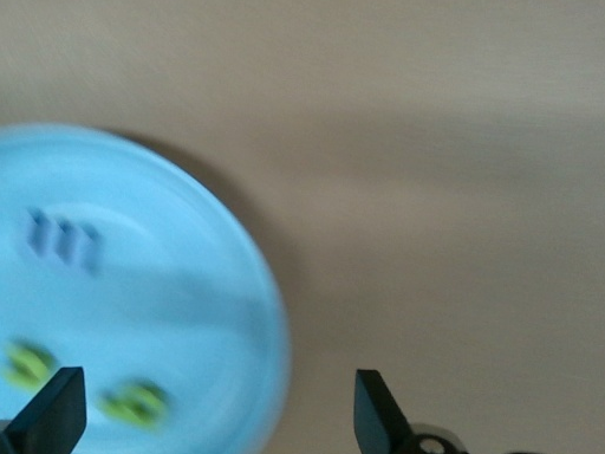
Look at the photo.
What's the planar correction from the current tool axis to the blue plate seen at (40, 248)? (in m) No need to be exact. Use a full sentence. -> Aligning the claw with the blue plate seen at (40, 248) in the tool frame takes 0.09 m to the left and 0.04 m up.
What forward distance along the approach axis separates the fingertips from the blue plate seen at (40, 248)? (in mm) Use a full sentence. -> Depth-wise, along the approach, the blue plate seen at (40, 248) lies in front of the fingers by 67 mm.
